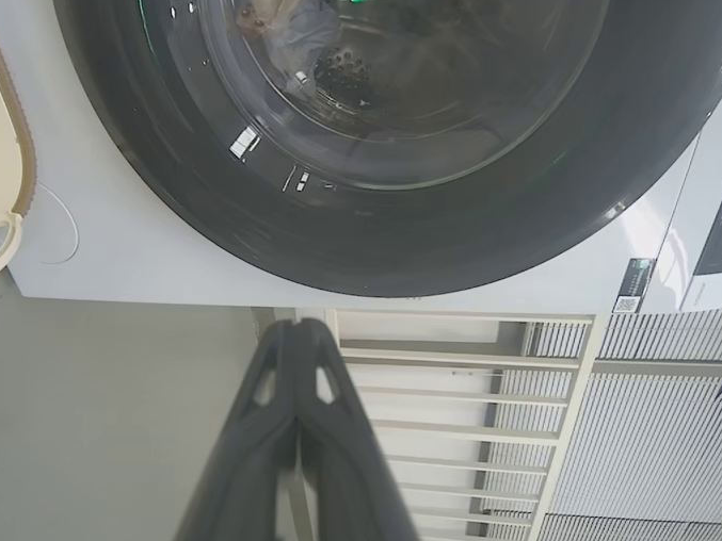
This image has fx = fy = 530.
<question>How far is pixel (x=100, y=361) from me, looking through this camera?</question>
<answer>That's 76.8cm.</answer>
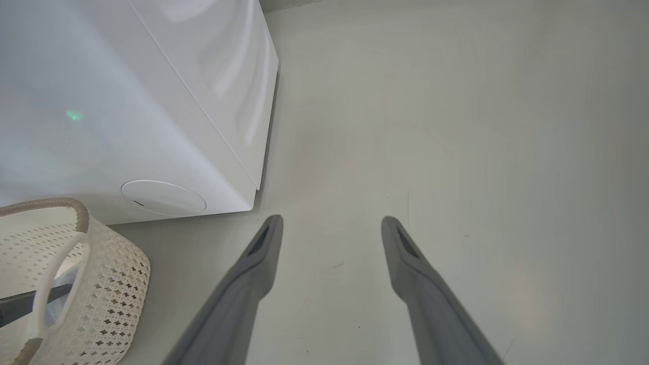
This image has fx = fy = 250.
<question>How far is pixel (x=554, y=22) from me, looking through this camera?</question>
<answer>That's 52.5cm.</answer>
